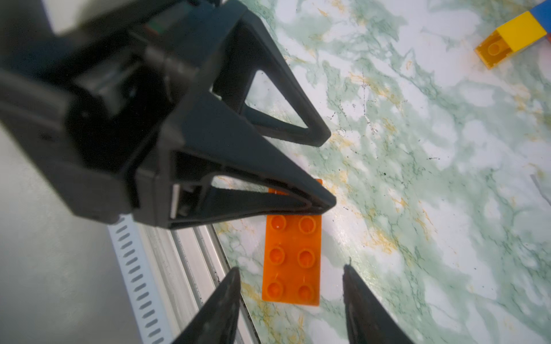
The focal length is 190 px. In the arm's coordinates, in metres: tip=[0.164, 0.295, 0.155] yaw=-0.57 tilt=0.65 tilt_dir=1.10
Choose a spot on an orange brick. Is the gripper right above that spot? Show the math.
Orange brick: at (293, 232)
Where the gripper would land: (296, 273)
Gap right in the image ≈ -0.001 m
Gap up in the image ≈ 0.021 m
Image right, in the arm's axes = (cos(yaw), sin(yaw)) = (cos(-0.57), sin(-0.57)) = (0.842, -0.540)
Image up, in the arm's axes = (-sin(yaw), cos(yaw)) = (0.540, 0.842)
Move = gap right * image right + gap up * image up = -0.001 * (0.842, -0.540) + 0.021 * (0.540, 0.842) = (0.010, 0.018) m
Target = tip + move = (0.164, 0.295) + (0.010, 0.018) = (0.174, 0.313) m
Length of the move = sqrt(0.010^2 + 0.018^2) = 0.021 m
Lined up (within 0.02 m)? 0.021 >= 0.02, so no
